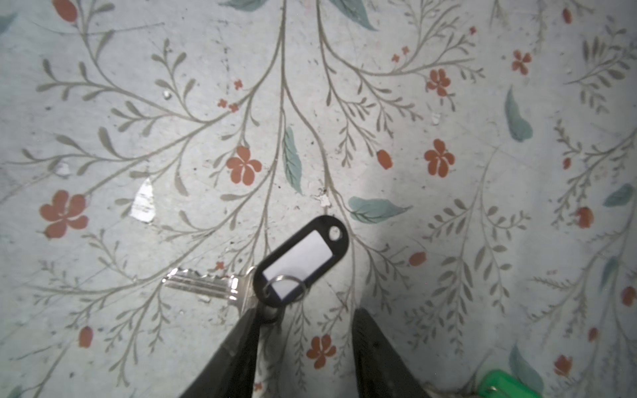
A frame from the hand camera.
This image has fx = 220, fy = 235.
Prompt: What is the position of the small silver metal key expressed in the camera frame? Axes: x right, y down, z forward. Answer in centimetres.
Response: (-3.4, 4.0, 10.0)

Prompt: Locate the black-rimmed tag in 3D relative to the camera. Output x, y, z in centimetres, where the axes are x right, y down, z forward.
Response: (-0.3, 2.9, 10.1)

